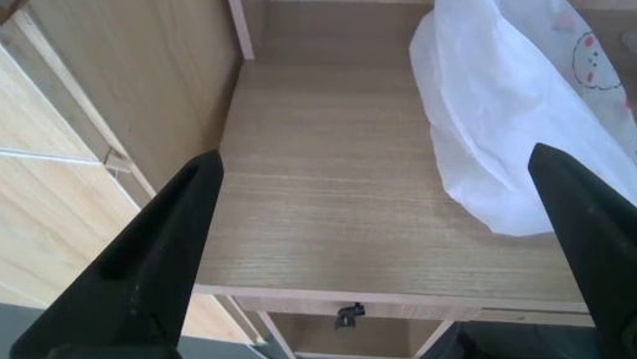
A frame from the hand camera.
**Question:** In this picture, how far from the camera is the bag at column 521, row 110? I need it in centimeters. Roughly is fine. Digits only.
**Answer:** 36

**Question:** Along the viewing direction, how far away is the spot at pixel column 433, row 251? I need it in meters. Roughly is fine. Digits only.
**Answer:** 0.40

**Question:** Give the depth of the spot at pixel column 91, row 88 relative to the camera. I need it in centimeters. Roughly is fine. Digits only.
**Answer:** 30

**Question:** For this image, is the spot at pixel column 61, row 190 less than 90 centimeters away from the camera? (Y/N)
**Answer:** Y.

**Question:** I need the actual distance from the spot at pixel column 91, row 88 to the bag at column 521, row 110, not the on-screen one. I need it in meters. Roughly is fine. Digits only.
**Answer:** 0.35

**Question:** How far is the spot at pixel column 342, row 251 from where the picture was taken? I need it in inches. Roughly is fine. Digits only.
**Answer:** 16

